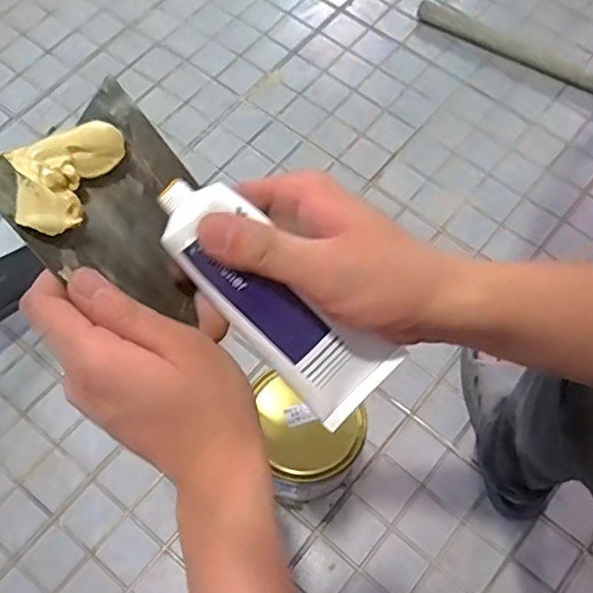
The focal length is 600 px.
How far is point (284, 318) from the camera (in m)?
0.285
